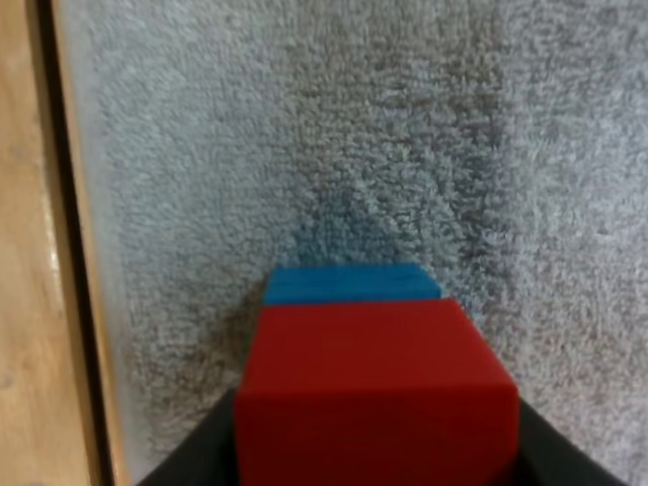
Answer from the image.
Can you tell me whether the spot at pixel (x=285, y=136) or the red cube at (x=377, y=390) is closer to the camera? Don't guess: give "skip" if it isn't shown.
the red cube at (x=377, y=390)
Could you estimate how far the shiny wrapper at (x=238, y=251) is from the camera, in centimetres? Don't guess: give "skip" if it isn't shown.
skip
What is the distance between the camera and the blue cube at (x=351, y=284), in centimetres? Don't guess: give "skip" if it isn't shown.
13.9 cm
What's the straight distance from the spot at pixel (x=216, y=149) over to the spot at pixel (x=508, y=420), in centimetres?
11.1 cm
